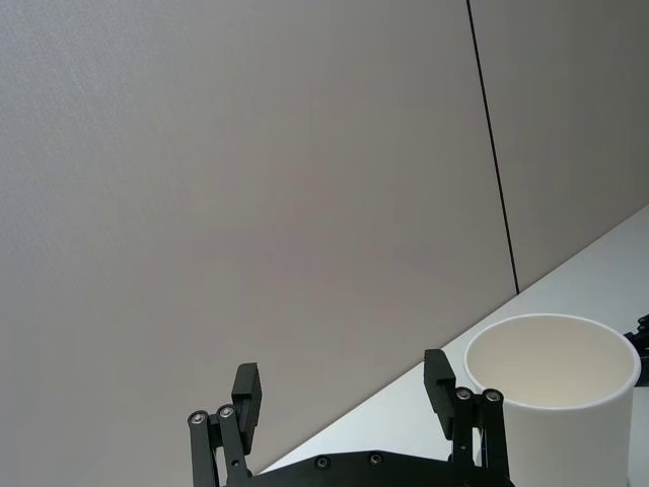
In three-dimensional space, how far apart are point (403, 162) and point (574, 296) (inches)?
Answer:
10.9 in.
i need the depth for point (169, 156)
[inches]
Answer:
11.6 in.
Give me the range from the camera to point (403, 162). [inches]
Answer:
15.6 in.
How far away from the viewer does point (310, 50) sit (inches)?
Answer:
13.2 in.
